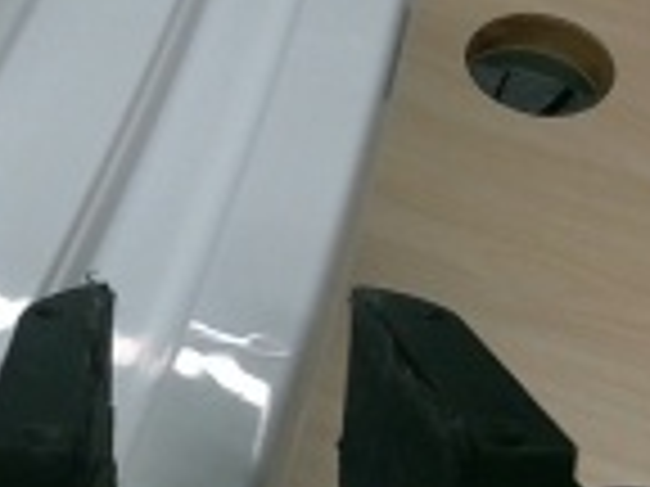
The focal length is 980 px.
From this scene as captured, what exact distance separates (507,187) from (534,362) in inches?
2.48

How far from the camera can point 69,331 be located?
88mm

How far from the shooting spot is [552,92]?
369 mm

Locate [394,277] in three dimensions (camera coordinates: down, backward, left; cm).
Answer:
(1.1, -30.2, -1.9)

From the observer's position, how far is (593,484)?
269 millimetres

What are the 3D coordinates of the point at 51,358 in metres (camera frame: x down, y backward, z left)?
(0.010, -0.083, 0.024)

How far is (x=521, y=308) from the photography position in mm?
299

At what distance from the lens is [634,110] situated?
349mm

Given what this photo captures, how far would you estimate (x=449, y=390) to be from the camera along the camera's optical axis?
0.08 m

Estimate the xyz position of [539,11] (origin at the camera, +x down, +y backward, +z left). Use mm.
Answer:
(-82, -375, -74)

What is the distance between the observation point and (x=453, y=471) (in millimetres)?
76

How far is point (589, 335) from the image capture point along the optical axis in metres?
0.30

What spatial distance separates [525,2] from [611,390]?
15.7 centimetres

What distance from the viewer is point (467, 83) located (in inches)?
13.82
